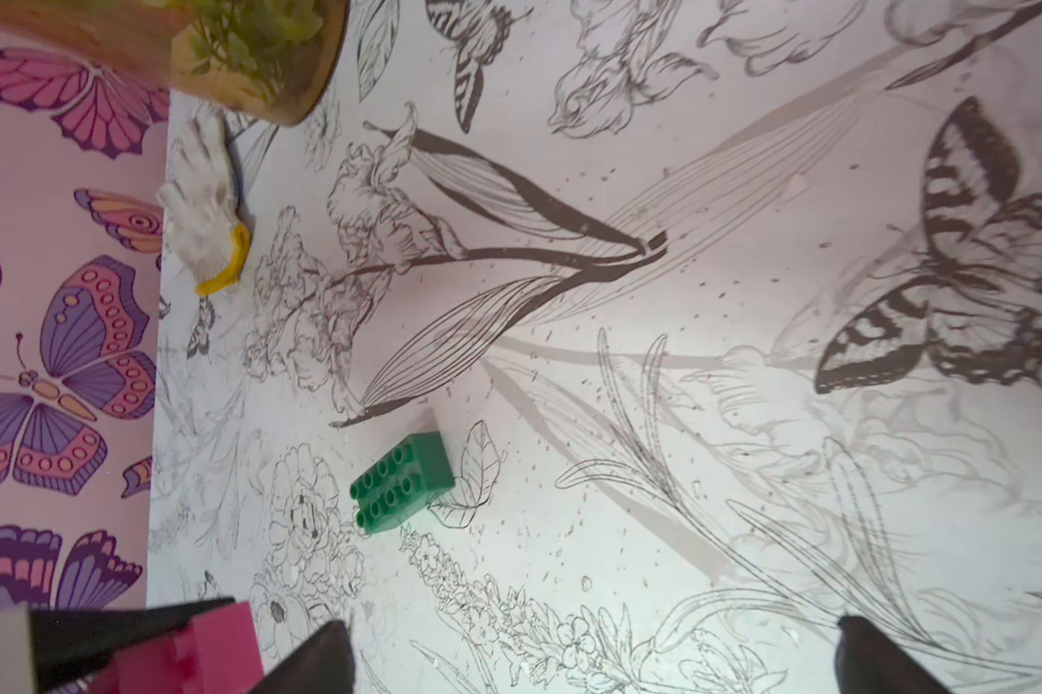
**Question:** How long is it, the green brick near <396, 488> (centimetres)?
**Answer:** 6.5cm

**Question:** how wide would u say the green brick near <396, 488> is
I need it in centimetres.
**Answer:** 3.5cm

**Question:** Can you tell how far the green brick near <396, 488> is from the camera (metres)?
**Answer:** 0.271m

